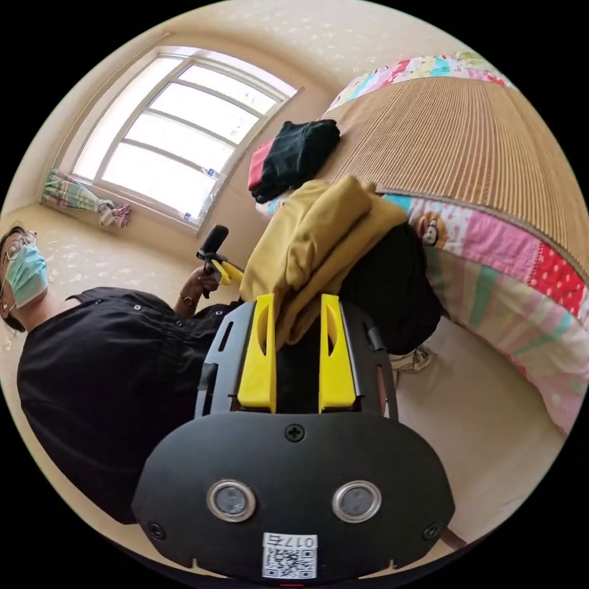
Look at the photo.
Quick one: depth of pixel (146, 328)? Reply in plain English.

Pixel (146, 328) lies at roughly 0.245 meters from the camera.

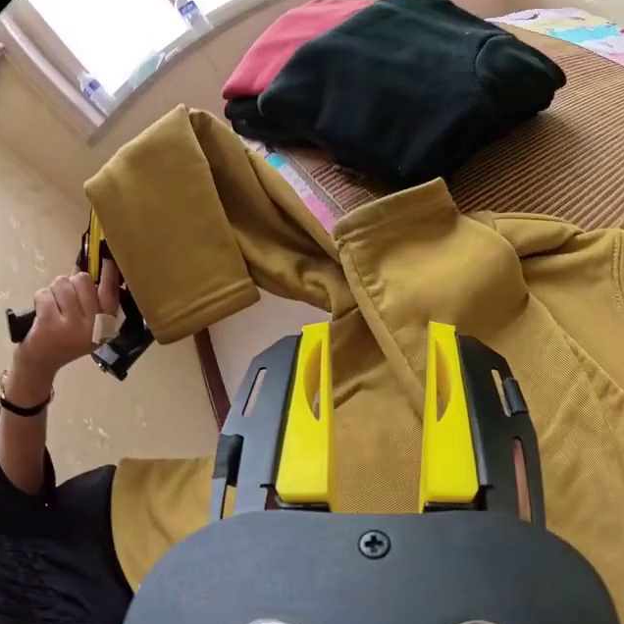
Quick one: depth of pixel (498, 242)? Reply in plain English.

Pixel (498, 242) lies at roughly 0.162 meters from the camera.

